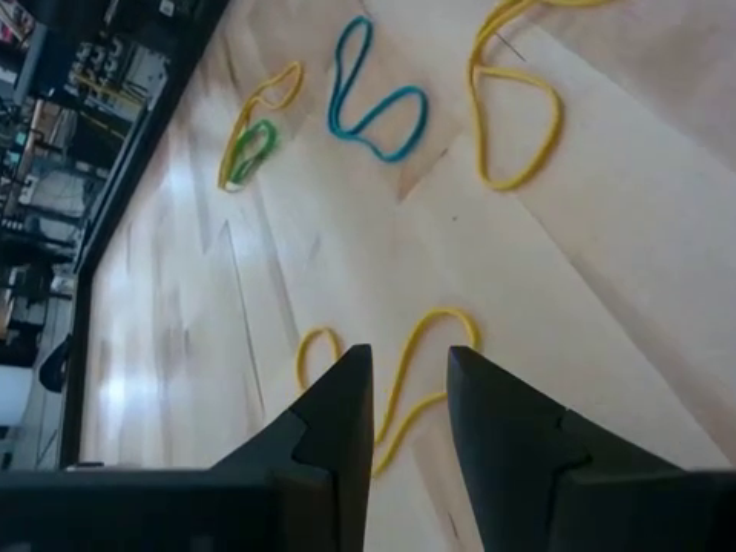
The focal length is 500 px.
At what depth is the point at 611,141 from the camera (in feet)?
0.50

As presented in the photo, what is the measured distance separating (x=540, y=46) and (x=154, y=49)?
1.636 feet

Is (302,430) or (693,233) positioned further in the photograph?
(693,233)

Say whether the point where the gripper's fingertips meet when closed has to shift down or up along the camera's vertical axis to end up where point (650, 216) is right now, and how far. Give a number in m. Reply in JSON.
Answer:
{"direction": "up", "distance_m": 0.037}

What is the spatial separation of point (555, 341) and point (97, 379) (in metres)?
0.55

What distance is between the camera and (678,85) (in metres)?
0.14

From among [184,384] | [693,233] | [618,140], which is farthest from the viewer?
[184,384]

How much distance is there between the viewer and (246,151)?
378mm

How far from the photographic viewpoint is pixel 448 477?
0.17 m

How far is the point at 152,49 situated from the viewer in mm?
546

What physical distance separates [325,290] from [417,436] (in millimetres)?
95

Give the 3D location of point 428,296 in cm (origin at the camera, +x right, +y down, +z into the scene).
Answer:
(2.4, 0.8, 19.7)

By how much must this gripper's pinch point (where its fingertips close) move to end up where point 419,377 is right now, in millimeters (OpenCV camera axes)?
(10, 19, 80)

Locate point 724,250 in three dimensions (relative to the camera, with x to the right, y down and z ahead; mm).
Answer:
(89, -6, 123)

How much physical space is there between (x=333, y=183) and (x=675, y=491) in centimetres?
24.7

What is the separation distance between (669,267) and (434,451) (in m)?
0.10

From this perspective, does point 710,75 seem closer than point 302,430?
No

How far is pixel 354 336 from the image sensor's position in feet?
0.74

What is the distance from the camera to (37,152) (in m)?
3.73

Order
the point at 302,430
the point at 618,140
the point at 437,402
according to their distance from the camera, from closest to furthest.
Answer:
the point at 302,430, the point at 618,140, the point at 437,402

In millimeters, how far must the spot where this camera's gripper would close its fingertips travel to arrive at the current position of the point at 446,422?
74

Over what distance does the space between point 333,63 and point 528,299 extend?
0.701 feet

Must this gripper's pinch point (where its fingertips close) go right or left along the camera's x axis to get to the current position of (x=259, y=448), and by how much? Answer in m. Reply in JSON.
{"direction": "left", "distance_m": 0.023}

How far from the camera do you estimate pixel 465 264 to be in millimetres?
186

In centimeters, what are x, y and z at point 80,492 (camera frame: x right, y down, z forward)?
(-2.0, 1.5, 3.5)

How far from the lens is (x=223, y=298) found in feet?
1.14

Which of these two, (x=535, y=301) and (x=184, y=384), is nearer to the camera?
(x=535, y=301)
